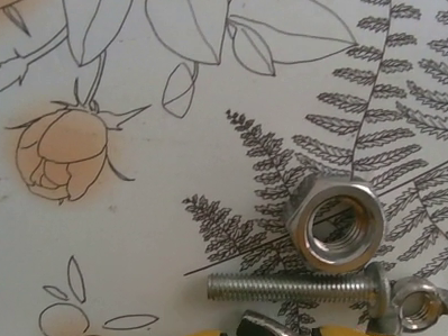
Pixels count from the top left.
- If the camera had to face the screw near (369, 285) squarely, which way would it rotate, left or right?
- Right
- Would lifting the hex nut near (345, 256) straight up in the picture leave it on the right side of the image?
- Yes
